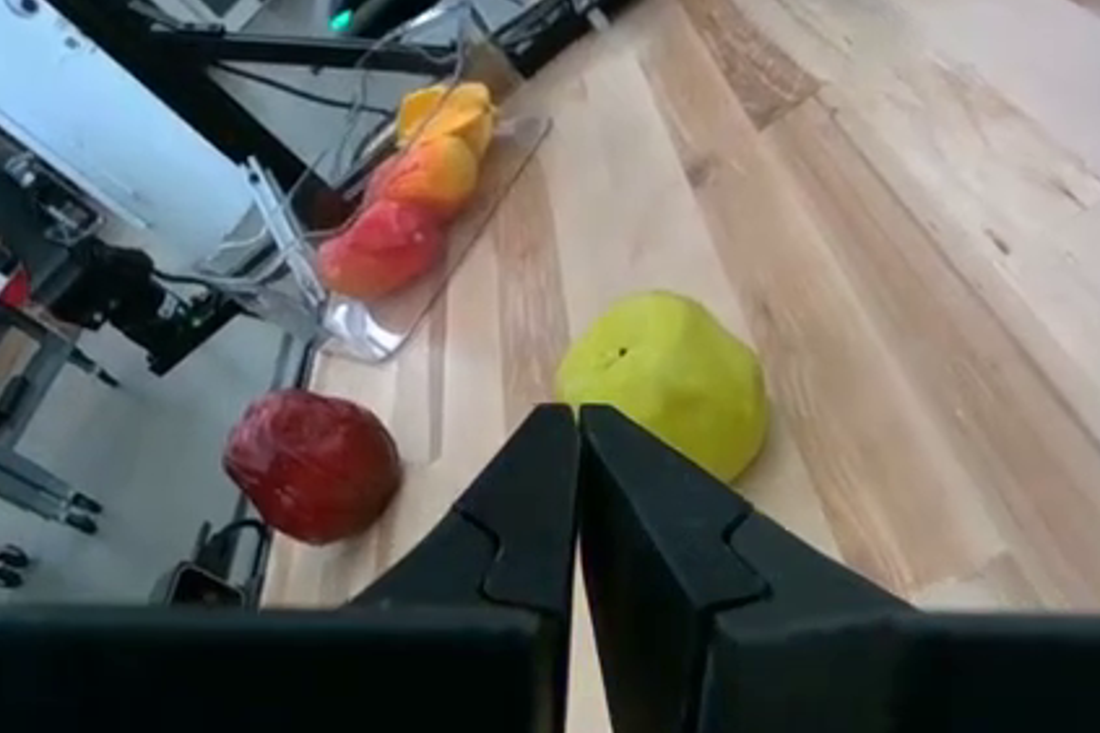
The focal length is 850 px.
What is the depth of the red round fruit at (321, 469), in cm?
43.8
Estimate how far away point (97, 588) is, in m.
2.884
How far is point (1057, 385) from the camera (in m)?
0.250
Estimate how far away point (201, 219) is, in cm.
437.4
